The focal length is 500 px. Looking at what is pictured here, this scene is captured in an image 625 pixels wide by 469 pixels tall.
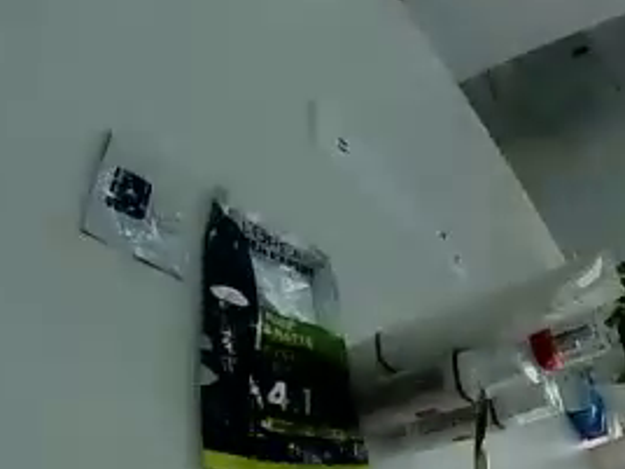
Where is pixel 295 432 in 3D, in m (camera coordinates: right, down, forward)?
(-0.014, 0.105, 0.254)

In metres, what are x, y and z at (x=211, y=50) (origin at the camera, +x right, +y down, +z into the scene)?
(-0.082, -0.132, 0.342)

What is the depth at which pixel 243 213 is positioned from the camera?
307mm

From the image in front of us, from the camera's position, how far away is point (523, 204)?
47.25 inches

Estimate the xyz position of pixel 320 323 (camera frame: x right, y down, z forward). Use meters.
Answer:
(0.005, 0.057, 0.320)

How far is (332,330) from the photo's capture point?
32.6 centimetres

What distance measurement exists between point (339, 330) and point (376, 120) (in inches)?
11.62

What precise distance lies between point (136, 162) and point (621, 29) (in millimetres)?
3915

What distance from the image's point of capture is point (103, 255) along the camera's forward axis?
21.6 cm

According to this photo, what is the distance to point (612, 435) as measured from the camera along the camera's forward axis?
2.837 feet

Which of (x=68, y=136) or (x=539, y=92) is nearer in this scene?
(x=68, y=136)

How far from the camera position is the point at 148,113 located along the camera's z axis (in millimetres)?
272

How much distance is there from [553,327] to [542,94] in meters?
3.404

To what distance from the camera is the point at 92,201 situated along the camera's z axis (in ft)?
0.725

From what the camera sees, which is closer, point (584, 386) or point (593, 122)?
point (584, 386)

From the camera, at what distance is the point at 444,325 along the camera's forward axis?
279 mm

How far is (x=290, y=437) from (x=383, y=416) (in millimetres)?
69

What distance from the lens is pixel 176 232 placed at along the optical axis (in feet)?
0.845

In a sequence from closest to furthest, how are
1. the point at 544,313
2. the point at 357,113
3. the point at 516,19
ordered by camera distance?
the point at 544,313 < the point at 357,113 < the point at 516,19

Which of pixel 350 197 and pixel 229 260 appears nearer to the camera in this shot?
pixel 229 260

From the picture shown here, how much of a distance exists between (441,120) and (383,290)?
47.9 cm

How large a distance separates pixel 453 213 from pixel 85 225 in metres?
0.529

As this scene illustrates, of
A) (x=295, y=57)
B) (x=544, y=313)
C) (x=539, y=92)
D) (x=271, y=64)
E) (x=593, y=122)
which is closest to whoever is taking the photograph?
(x=544, y=313)
